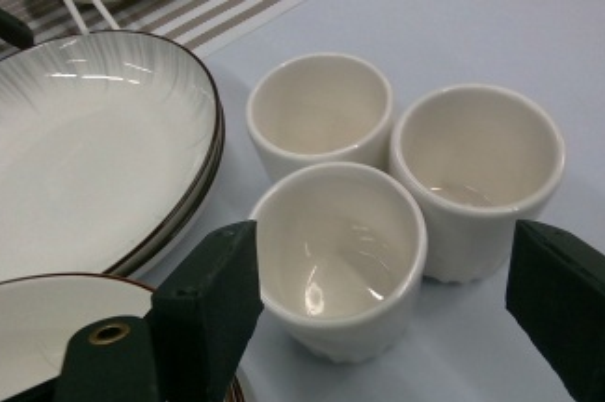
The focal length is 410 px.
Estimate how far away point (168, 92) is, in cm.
24.8
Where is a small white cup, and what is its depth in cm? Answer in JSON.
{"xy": [475, 142], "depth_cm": 18.2}
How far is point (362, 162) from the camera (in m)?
0.160
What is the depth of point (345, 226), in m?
0.177
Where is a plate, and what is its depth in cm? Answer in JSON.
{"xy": [90, 116], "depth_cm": 25.4}
